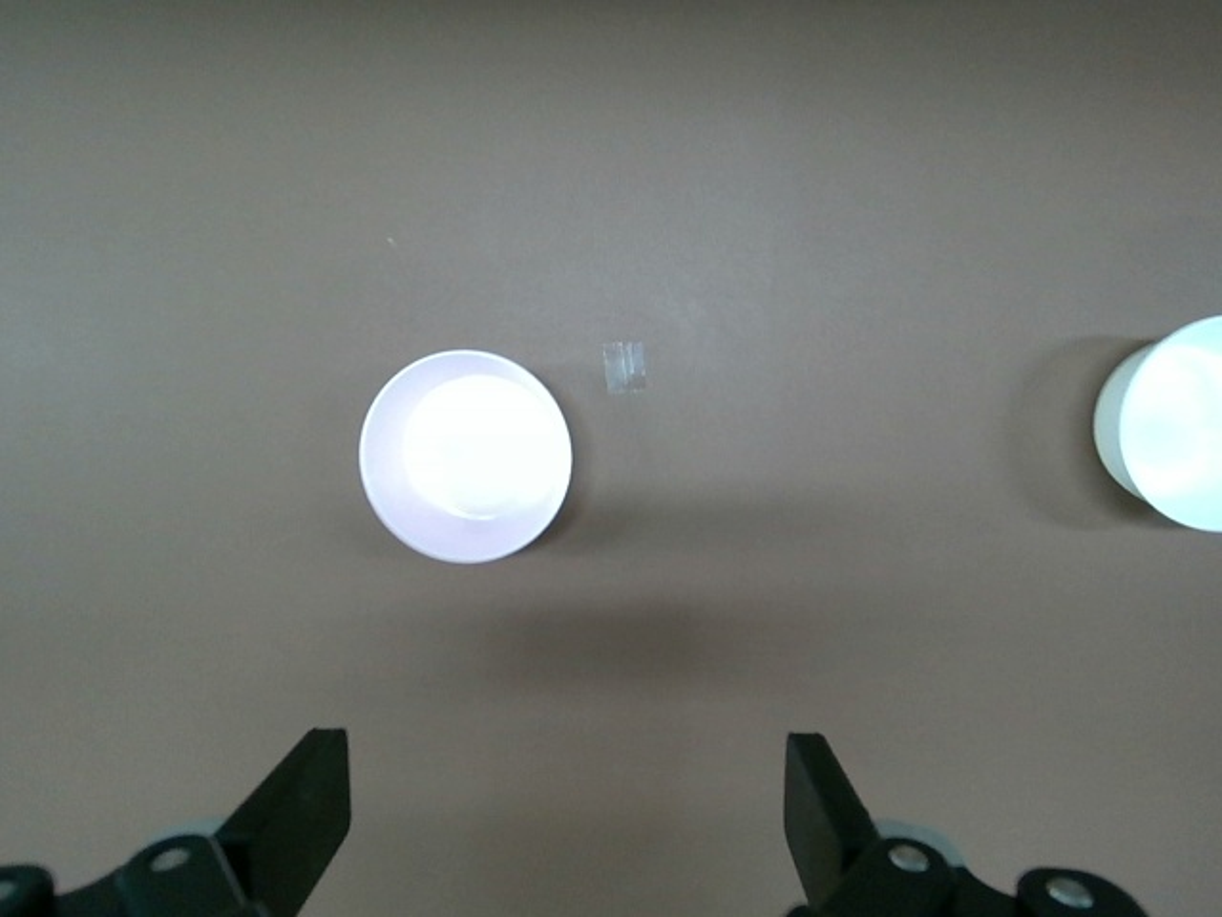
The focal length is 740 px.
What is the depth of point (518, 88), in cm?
43.4
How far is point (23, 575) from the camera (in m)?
0.464
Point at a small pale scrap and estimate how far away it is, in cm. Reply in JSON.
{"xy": [621, 354], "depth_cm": 44.6}
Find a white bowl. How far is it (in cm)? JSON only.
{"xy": [464, 434], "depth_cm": 45.0}
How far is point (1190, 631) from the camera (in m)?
0.450
